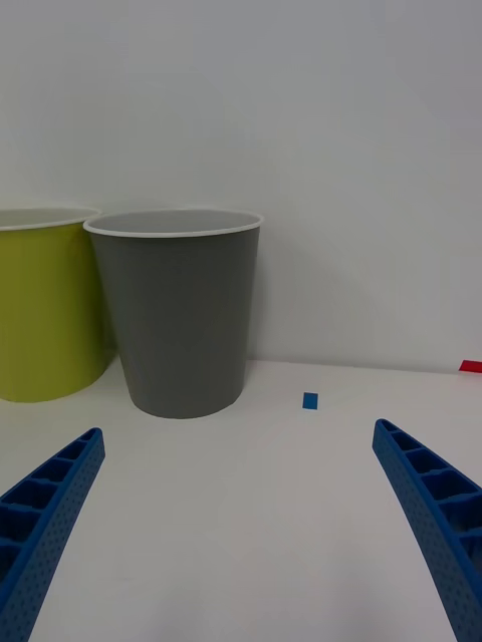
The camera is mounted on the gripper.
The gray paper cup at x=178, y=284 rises 22.8 cm from the table.
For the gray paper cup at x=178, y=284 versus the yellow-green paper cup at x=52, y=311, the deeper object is the yellow-green paper cup.
